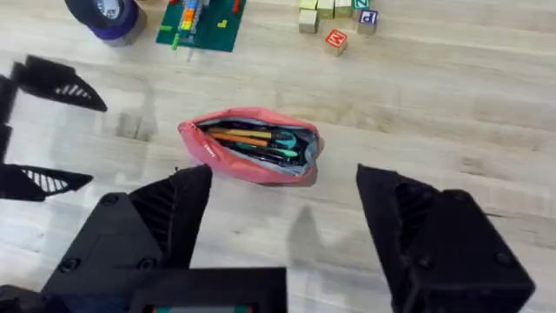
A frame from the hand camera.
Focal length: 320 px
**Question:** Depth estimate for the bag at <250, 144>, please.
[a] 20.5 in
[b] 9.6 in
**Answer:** a

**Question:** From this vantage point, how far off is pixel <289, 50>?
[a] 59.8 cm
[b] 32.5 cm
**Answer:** a

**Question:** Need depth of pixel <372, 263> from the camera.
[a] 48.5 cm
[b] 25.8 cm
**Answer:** a

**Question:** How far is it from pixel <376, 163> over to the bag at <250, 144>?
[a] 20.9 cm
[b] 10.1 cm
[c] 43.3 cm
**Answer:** a

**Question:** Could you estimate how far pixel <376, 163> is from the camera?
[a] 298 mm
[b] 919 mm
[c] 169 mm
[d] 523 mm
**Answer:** d

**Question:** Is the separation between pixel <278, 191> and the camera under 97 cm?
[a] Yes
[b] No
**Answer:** a

